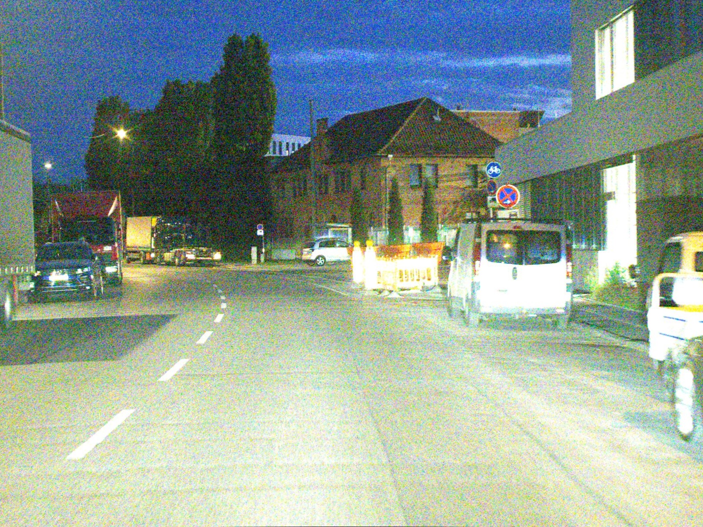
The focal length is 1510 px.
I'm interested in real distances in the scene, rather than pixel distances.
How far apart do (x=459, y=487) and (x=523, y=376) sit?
868cm

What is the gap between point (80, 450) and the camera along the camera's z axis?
11358 mm

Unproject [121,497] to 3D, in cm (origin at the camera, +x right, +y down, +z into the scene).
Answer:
(-141, 142, 922)

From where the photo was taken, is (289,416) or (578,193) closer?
(289,416)

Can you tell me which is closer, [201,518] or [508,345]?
[201,518]

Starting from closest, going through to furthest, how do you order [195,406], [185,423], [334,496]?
[334,496]
[185,423]
[195,406]

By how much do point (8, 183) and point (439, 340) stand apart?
8.38 meters

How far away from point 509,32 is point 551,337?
14.5m

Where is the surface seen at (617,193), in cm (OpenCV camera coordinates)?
(692, -183, 3932)

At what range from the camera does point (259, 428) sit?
41.9 ft

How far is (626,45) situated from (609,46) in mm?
1515

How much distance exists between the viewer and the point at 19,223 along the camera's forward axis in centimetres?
2790

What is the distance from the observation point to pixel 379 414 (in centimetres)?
1376

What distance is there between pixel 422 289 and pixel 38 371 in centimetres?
2684

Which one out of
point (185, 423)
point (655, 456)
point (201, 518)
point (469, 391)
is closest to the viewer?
point (201, 518)

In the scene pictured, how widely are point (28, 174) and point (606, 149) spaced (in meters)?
17.1

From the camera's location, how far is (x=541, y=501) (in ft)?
30.0

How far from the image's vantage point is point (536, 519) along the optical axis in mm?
8477

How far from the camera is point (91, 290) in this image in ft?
142

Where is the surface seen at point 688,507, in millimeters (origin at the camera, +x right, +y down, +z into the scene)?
(2000, 1437, 8963)

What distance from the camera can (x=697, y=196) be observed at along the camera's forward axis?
34725mm

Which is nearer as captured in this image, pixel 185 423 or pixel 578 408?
pixel 185 423

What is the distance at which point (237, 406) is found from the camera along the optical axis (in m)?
14.4
